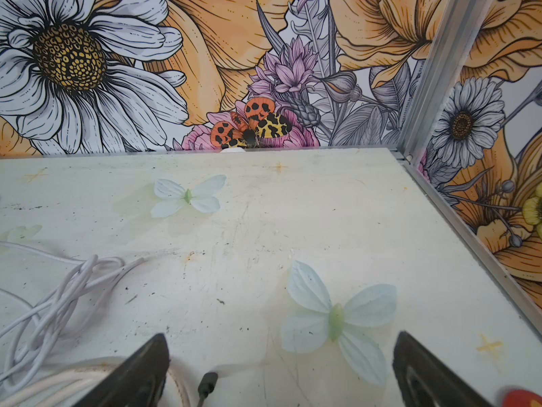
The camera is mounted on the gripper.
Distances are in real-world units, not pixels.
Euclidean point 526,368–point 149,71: 54.1 centimeters.
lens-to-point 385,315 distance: 19.4 centimeters.
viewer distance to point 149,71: 37.6 centimeters.
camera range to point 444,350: 17.3 centimeters.
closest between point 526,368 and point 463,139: Point 526,368.
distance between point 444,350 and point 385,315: 4.8 centimeters.
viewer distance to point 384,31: 35.1 centimeters.
